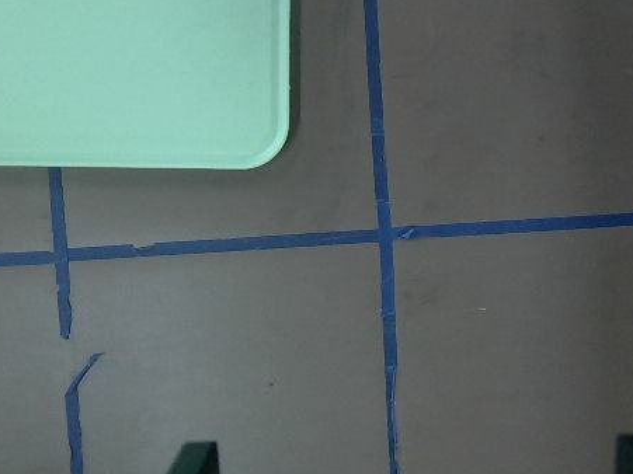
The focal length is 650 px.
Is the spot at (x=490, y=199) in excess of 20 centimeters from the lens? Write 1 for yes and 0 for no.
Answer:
1
